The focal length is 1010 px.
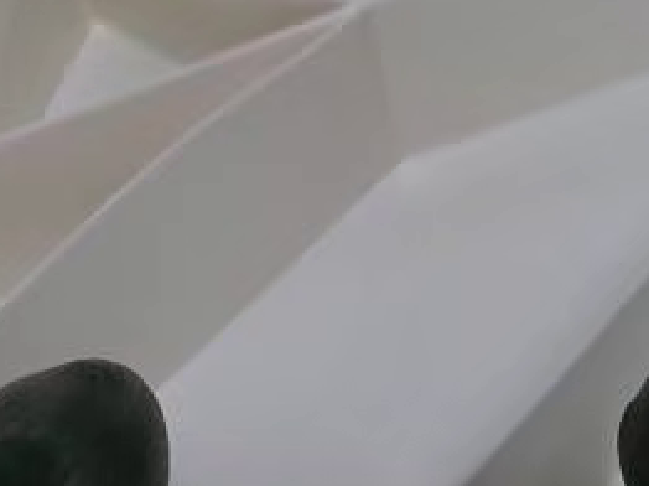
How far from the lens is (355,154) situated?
170mm

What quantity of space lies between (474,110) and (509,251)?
0.097ft

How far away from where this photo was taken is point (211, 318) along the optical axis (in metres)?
0.16

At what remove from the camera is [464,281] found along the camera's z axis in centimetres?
15.7

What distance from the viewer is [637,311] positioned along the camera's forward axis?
12.6 cm

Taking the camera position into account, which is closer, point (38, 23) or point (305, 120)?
point (305, 120)

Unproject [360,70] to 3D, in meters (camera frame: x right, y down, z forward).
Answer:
(0.006, -0.028, 0.167)

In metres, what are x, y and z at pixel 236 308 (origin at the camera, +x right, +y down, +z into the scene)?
(-0.014, 0.011, 0.162)

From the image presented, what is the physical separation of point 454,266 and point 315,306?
2.3 cm

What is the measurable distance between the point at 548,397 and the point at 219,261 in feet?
0.20

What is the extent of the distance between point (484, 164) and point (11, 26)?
3.88 inches

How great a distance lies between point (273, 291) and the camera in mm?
165

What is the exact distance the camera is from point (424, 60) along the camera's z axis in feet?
0.56

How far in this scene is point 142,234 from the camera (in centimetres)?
15.0

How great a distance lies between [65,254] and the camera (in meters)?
0.14

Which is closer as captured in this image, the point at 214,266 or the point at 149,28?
the point at 214,266

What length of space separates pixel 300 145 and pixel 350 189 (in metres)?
0.01

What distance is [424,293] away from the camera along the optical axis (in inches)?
6.18

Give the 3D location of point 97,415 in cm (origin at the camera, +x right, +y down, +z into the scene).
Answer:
(-1.9, 1.5, 8.4)

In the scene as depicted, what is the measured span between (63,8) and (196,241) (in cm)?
8.4
